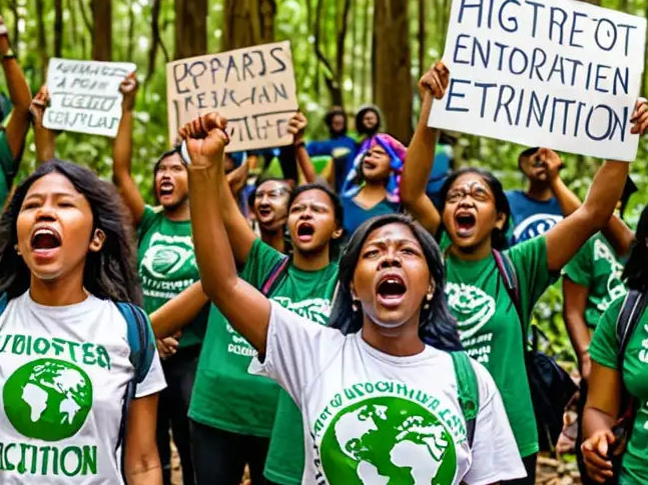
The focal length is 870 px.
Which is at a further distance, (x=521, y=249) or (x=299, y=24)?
(x=299, y=24)

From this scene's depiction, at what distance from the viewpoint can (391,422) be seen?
2215 mm

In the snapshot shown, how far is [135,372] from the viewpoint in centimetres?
239

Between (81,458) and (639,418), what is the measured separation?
5.93 ft

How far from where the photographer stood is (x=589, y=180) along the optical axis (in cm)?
1283

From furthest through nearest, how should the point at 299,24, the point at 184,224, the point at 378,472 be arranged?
the point at 299,24 → the point at 184,224 → the point at 378,472

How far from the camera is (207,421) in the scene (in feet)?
11.9

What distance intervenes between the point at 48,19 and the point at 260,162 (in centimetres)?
1711

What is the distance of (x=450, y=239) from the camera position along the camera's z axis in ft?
11.9

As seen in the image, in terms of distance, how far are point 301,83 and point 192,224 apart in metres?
16.2

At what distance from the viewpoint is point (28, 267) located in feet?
8.15

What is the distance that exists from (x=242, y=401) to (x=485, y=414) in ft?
4.70

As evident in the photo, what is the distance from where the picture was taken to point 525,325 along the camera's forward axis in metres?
3.33

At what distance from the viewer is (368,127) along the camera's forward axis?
8.50m

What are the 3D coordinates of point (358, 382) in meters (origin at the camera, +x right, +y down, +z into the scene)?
(0.09, 0.37, 2.29)

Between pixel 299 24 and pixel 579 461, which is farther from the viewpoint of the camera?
pixel 299 24

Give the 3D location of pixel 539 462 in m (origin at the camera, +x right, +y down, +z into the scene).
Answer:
(1.53, 1.57, 6.12)

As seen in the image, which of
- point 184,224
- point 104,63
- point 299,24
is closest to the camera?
point 184,224

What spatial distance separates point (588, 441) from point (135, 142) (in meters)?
10.9

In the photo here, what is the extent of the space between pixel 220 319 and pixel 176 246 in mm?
879

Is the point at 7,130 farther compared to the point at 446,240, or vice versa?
the point at 7,130

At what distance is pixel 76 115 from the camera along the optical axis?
18.7ft

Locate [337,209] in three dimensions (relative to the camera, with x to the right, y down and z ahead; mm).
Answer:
(56, -140, 3714)
